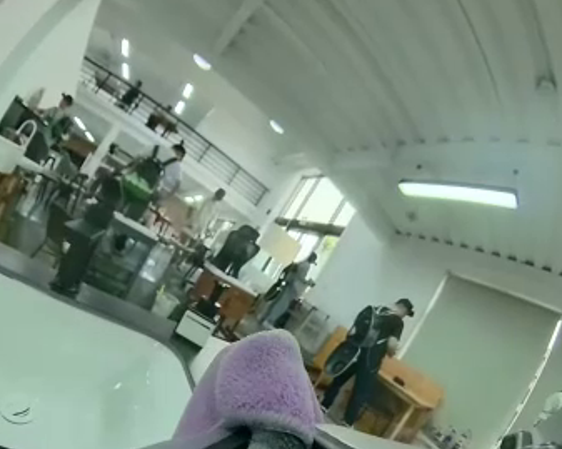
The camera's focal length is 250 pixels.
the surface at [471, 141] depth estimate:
2.08 metres
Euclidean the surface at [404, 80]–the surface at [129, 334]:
2.58 metres
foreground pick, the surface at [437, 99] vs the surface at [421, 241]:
the surface at [437, 99]
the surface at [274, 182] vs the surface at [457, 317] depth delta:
3.61 metres
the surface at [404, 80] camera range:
2.06 metres
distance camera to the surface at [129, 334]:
0.36 metres
